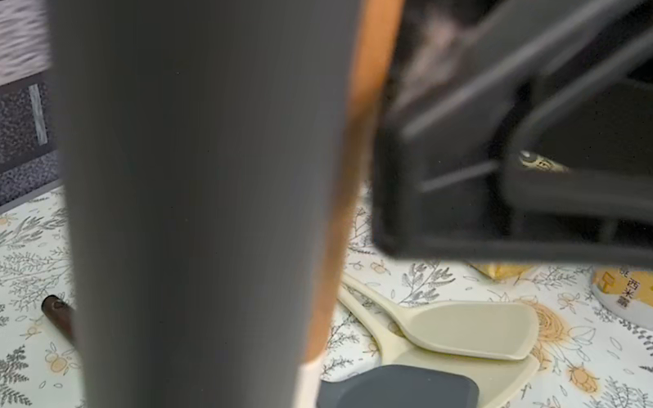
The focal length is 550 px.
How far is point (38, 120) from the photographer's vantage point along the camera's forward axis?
566 millimetres

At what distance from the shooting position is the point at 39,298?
1.468 feet

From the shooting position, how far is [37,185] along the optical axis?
1.954 feet

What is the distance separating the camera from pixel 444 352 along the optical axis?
0.47 meters

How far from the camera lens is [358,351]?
48.3 centimetres

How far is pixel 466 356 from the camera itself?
467 mm

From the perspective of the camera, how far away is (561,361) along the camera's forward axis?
514mm
